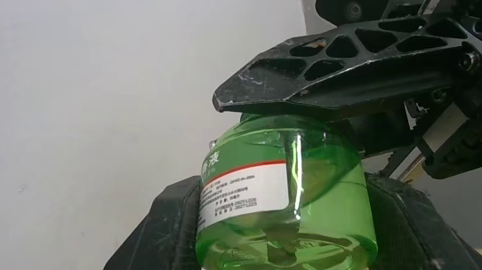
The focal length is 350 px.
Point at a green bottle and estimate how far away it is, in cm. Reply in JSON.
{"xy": [285, 216], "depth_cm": 6.9}
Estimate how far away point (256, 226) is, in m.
0.070
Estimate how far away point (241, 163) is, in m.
0.078
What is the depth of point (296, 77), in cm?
8.5
